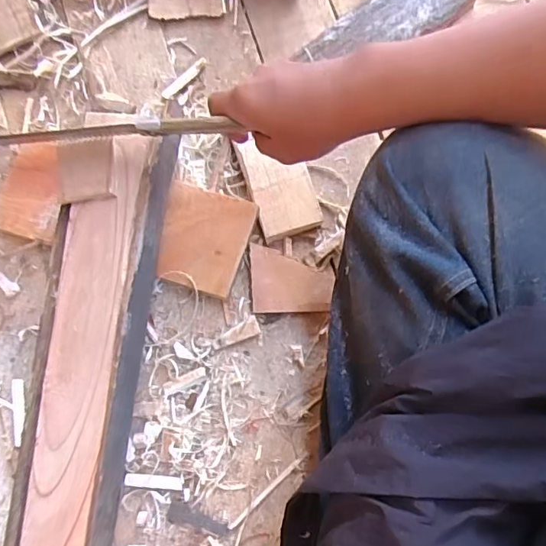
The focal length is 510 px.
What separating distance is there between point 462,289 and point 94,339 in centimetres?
28.5

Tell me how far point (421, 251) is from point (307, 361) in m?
0.193

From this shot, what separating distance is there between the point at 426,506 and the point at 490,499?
38mm

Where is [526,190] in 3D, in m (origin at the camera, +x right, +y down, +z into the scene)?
(0.155, -0.050, 0.310)

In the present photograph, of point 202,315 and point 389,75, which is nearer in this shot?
point 389,75

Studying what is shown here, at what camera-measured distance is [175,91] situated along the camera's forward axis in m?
0.548

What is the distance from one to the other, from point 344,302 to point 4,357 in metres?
0.327

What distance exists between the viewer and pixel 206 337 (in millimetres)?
480

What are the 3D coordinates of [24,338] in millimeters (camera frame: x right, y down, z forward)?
(-231, 63, 486)

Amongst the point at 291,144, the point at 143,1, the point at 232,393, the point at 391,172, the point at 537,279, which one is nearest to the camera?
the point at 537,279

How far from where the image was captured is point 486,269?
30.8 cm

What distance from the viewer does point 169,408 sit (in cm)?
46.5

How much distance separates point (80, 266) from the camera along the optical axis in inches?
17.15

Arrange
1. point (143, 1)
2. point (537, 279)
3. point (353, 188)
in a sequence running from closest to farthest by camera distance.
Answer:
1. point (537, 279)
2. point (353, 188)
3. point (143, 1)

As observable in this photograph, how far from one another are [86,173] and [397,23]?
349mm

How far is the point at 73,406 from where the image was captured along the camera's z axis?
0.409m

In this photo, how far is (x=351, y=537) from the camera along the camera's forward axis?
11.35 inches

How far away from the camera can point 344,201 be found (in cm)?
51.6

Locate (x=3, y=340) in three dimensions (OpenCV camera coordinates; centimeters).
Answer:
(-25.3, 6.5, 49.2)

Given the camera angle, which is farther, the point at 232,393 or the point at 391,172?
the point at 232,393

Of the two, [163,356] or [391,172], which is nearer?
[391,172]

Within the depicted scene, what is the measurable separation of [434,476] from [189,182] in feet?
1.176

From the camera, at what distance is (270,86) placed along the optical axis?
14.61 inches
